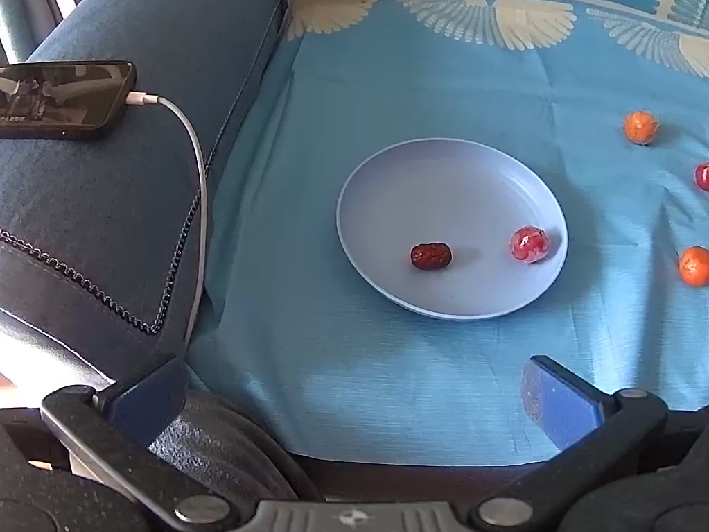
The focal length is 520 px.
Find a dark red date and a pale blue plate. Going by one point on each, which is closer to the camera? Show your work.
Dark red date: at (430, 255), depth ≈ 40.1 cm
Pale blue plate: at (442, 181), depth ≈ 46.6 cm
Depths: 40.1 < 46.6
Answer: dark red date
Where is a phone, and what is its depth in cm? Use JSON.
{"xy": [37, 99], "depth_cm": 30.6}
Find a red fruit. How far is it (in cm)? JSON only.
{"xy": [705, 175], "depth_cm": 45.9}
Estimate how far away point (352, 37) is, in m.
0.637
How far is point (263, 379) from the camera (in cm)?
34.9
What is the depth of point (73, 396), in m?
0.088
